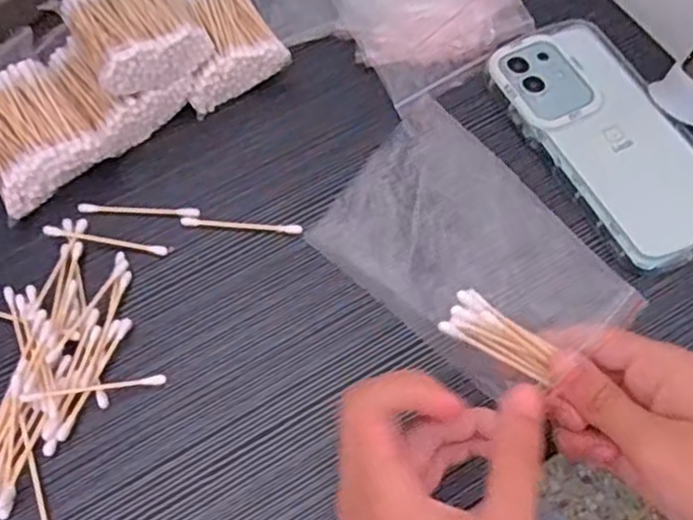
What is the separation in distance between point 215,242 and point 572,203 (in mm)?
203

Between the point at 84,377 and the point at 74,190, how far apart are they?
0.120 m

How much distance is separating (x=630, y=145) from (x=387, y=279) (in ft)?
0.646

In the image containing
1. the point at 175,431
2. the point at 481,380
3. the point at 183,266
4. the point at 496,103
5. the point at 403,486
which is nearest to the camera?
the point at 403,486

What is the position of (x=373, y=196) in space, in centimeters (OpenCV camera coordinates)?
(1.1, -2.5, 29.1)

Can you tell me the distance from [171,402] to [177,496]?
4.7 centimetres

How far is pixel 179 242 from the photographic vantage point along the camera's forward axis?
38.9 centimetres

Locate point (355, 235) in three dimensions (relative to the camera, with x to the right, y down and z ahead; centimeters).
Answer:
(0.4, -1.0, 29.3)

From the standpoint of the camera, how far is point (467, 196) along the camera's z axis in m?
0.290

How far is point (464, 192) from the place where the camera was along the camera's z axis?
290 millimetres

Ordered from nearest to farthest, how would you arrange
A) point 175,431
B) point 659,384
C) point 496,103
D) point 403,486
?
point 403,486, point 659,384, point 175,431, point 496,103

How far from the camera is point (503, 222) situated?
290 mm

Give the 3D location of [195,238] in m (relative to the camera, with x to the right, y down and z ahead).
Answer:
(-0.085, -0.011, 0.391)

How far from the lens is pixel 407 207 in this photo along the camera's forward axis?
291 mm

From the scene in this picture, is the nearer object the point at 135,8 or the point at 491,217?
the point at 491,217

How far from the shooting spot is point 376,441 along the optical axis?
0.248 meters

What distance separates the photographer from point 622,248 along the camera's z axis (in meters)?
0.376

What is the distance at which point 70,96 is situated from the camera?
0.408 metres

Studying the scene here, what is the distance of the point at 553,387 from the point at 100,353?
22.6 cm

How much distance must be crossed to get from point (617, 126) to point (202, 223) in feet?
0.805

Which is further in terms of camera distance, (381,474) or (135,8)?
(135,8)

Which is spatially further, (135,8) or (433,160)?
(135,8)

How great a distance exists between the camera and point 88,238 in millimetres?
387
